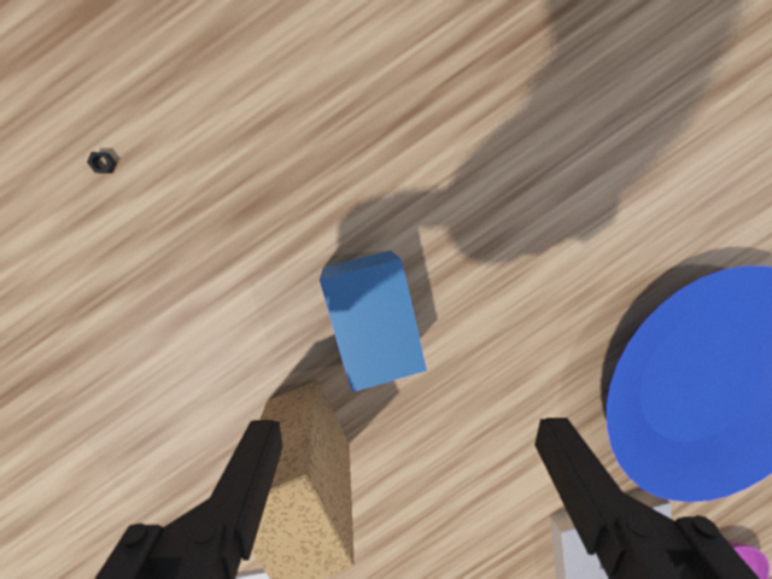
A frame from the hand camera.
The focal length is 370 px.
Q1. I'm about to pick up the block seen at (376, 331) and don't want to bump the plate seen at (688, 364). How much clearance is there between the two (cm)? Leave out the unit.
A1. 12

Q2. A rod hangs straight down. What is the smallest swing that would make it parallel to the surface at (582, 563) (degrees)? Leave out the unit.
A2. 90

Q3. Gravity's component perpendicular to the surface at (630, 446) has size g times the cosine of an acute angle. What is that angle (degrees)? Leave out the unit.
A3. 26

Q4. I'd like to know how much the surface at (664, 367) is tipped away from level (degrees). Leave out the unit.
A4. 0

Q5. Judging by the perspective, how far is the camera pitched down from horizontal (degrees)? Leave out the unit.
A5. 76

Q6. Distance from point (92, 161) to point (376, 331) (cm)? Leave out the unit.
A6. 16

